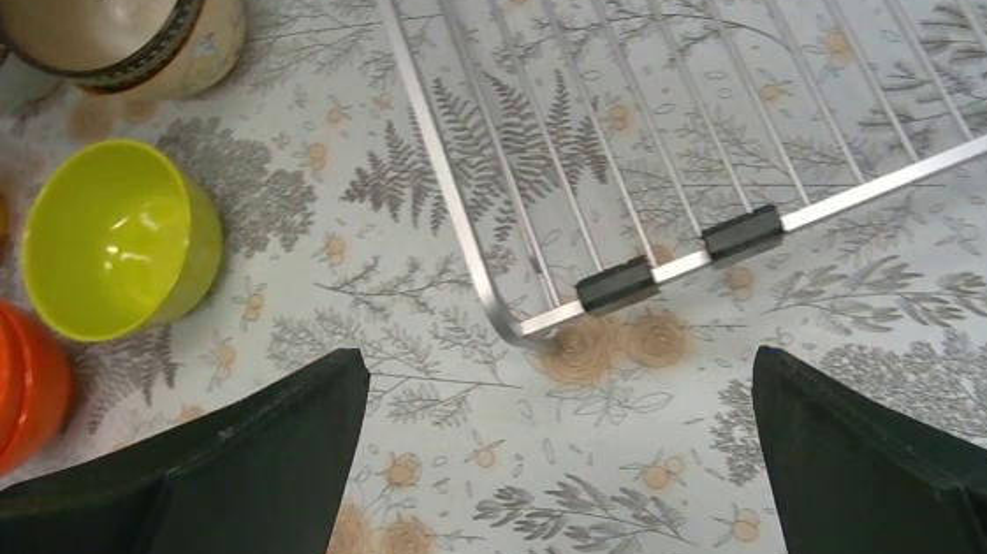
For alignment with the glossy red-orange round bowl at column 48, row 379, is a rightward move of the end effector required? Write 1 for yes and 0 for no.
0
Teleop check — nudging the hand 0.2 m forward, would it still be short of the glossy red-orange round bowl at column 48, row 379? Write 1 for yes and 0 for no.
0
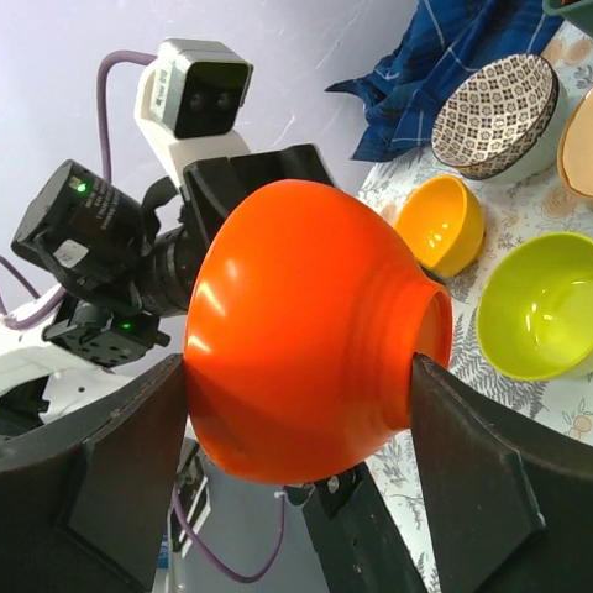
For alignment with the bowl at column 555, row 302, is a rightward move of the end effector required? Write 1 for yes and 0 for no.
1
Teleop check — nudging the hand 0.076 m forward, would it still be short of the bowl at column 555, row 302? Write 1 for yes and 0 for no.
1
